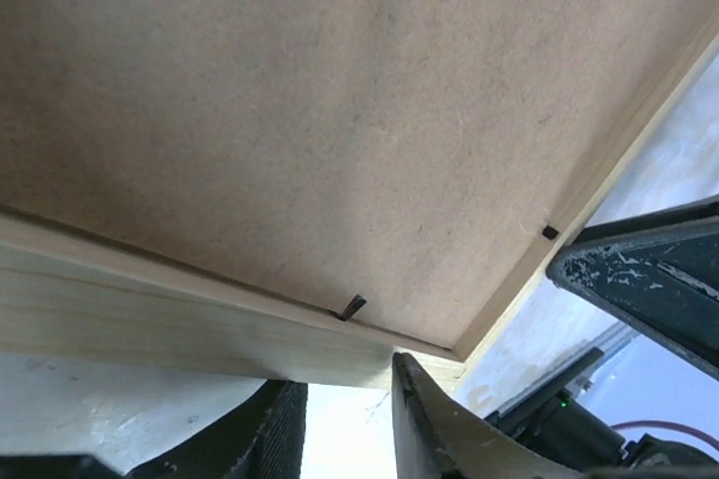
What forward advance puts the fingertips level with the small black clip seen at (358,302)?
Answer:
0.008 metres
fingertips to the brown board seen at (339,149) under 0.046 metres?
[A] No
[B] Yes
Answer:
[A] No
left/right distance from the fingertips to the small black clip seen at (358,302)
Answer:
right 0.003 metres
